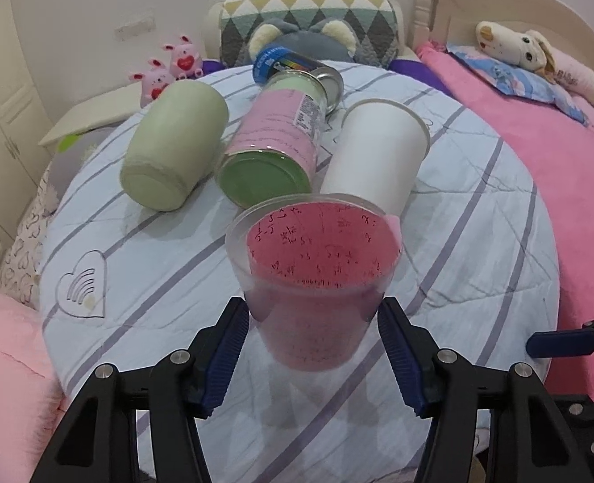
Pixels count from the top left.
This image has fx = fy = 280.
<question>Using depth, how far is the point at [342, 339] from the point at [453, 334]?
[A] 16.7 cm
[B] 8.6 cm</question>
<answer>[B]</answer>
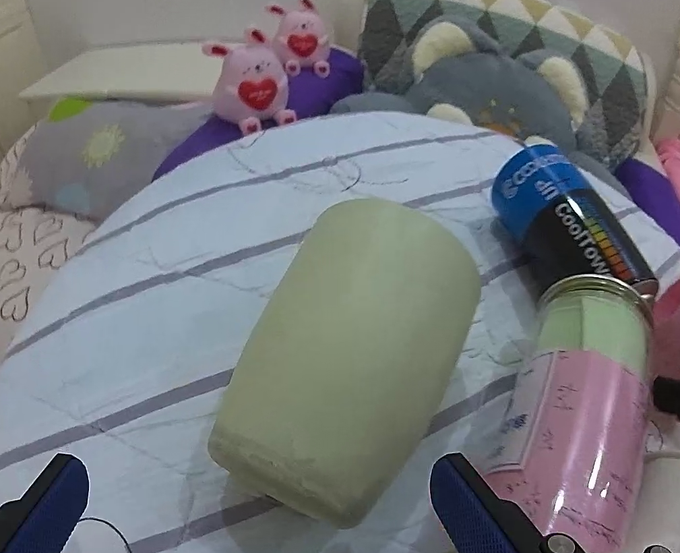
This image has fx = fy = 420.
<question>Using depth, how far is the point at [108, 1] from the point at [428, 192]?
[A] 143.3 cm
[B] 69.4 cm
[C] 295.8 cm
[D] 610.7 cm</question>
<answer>[A]</answer>
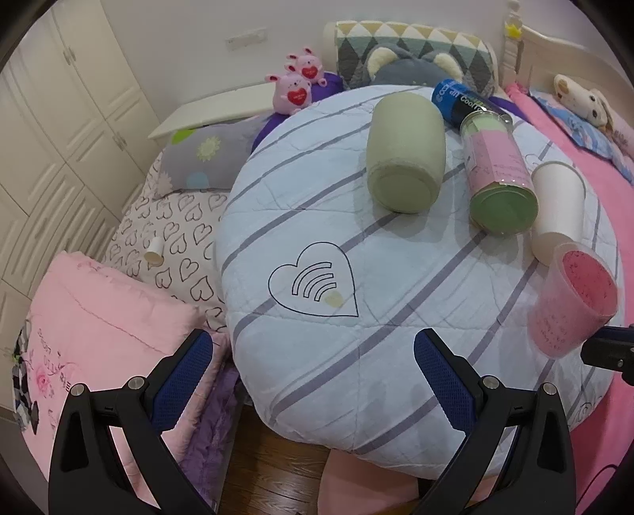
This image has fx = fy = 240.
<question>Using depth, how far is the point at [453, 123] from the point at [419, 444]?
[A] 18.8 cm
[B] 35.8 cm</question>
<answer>[B]</answer>
